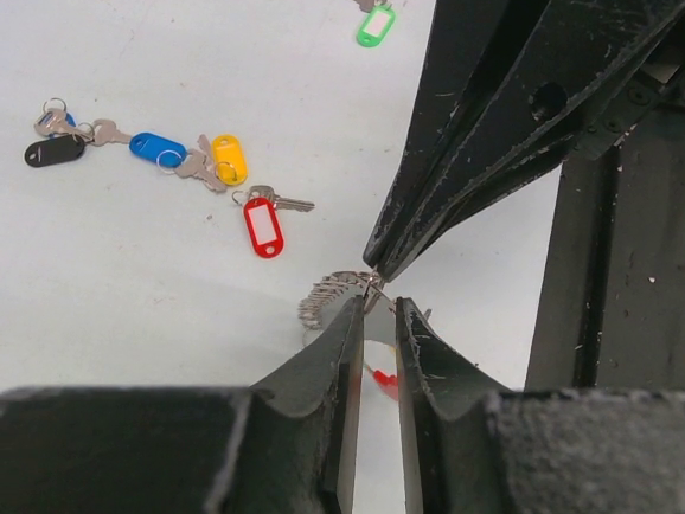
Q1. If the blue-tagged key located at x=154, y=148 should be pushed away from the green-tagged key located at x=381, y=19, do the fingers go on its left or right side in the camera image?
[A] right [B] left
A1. A

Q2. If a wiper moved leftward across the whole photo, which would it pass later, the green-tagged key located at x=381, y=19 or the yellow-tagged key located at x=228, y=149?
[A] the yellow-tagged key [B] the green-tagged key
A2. A

